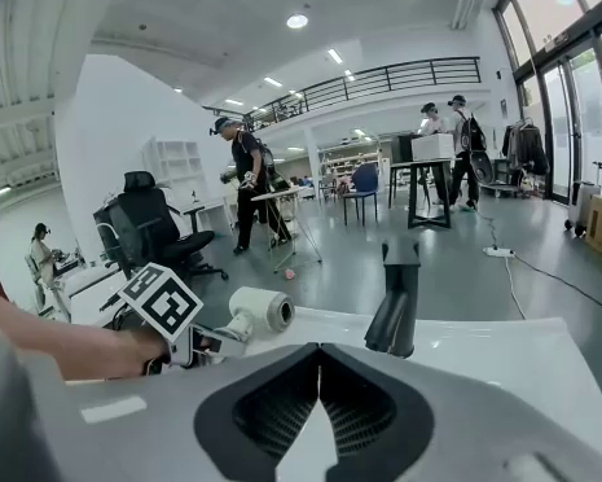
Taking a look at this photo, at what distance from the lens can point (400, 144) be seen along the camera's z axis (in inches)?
105.79

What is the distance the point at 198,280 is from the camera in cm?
183.7

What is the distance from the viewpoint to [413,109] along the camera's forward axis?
4.137m

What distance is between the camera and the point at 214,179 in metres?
3.653

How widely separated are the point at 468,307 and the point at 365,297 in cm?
57.3

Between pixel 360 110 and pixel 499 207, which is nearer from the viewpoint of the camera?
pixel 499 207

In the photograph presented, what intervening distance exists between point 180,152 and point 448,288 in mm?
4058

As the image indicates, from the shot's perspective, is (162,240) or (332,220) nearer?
(162,240)

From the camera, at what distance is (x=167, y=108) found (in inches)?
110.10

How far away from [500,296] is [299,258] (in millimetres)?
1571

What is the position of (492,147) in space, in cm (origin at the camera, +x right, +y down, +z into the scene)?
(461.2, -238.6, 323.1)

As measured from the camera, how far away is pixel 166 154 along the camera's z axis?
8.973 ft

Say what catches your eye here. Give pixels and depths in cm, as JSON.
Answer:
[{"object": "hair dryer", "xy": [256, 309], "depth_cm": 33.7}]

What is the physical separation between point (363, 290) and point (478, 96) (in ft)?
18.918

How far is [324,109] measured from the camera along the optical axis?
480.4 cm

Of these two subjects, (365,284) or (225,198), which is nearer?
(365,284)

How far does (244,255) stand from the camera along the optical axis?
88.52 inches

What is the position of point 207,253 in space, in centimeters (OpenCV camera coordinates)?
(-132.4, 16.8, 266.6)
